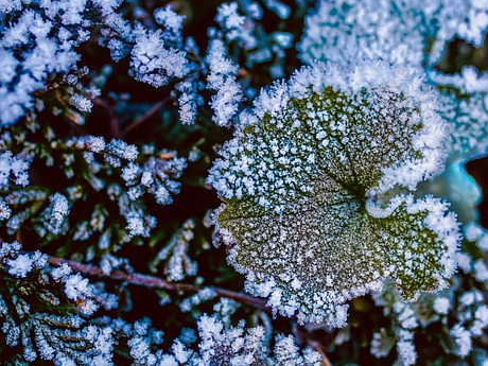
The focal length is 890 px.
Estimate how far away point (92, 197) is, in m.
0.15
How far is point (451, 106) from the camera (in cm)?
15.5
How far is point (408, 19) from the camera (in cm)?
15.9
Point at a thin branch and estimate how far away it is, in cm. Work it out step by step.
Location: (156, 281)
Edges: (48, 260), (268, 309)
Size in pixels = √((268 - 48)² + (309 - 260)²) = 225 px
Actual size ≈ 3.8 cm
Depth = focal length · actual size / size in pixels = 890 · 3.8 / 225 = 15.0 cm
